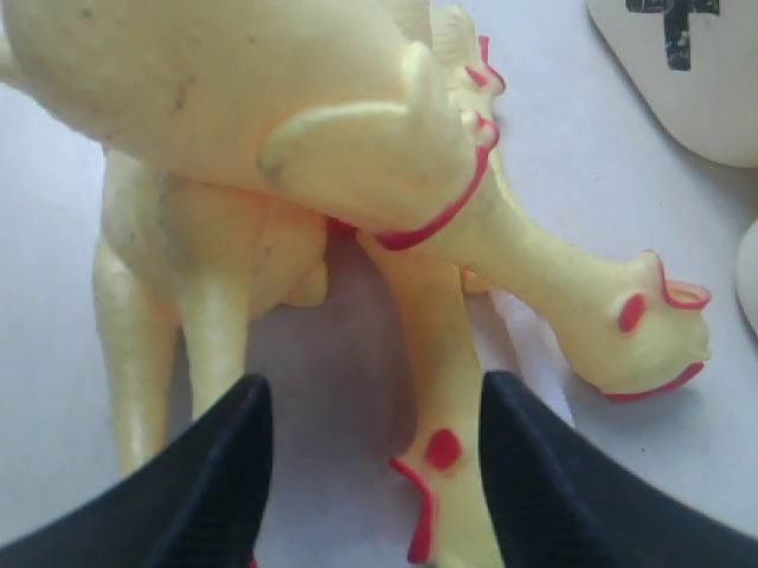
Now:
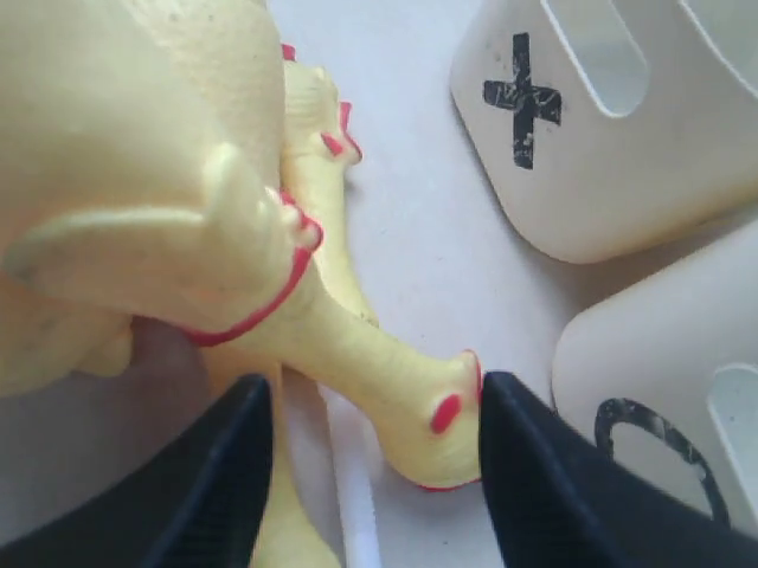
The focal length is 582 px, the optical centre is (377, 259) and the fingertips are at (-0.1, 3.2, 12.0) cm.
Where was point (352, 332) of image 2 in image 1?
[530, 233]
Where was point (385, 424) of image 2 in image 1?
[567, 328]
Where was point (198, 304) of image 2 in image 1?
[403, 197]
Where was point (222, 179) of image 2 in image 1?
[418, 71]
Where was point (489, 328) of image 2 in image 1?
[660, 239]
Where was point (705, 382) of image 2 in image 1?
out of view
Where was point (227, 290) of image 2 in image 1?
[427, 181]
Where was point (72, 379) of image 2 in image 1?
[280, 310]
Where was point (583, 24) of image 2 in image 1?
out of view
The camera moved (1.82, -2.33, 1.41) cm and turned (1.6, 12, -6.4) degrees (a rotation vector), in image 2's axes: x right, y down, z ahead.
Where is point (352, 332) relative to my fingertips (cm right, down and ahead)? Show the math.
In image 1: (530, 233)
Lens distortion: small
Without the rotation = (530, 233) rotated by (-1.6, -12, 6.4) degrees = (406, 260)
Disparity in y = 260 - 332 = -72 px
Pixels from centre = 260 - 259 = 1 px
Depth = (focal length * move down - pixels from centre * move ahead) / disparity = (582 * (-2.33) - 1 * 1.41) / (-72) = (-1356.06 - 1.41) / (-72) = -1357.47 / (-72) = 18.9 cm
Right of the camera = (x - centre x) * depth / focal length = (352 - 377) * 18.9 / 582 = -0.8 cm
Down from the camera = (y - centre y) * depth / focal length = (332 - 259) * 18.9 / 582 = 2.4 cm
From the fingertips = (right, down, depth) - fingertips = (-0.8, 2.4, 18.9) - (-0.1, 3.2, 12.0) = (-0.7, -0.8, 6.9) cm
Would closing now pinch that exact spot? no
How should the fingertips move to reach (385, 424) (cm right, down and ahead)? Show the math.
In image 1: (567, 328)
Lens distortion: small
Without the rotation = (567, 328) rotated by (-1.6, -12, 6.4) degrees = (430, 355)
Disparity in y = 355 - 424 = -69 px
Pixels from centre = 355 - 259 = 96 px
Depth = (focal length * move down - pixels from centre * move ahead) / disparity = (582 * (-2.33) - 96 * 1.41) / (-69) = (-1356.06 - 135.36) / (-69) = -1491.42 / (-69) = 21.6 cm
Right of the camera = (x - centre x) * depth / focal length = (385 - 377) * 21.6 / 582 = 0.3 cm
Down from the camera = (y - centre y) * depth / focal length = (424 - 259) * 21.6 / 582 = 6.1 cm
From the fingertips = (right, down, depth) - fingertips = (0.3, 6.1, 21.6) - (-0.1, 3.2, 12.0) = (0.4, 2.9, 9.6) cm
Would closing now pinch that exact spot? no
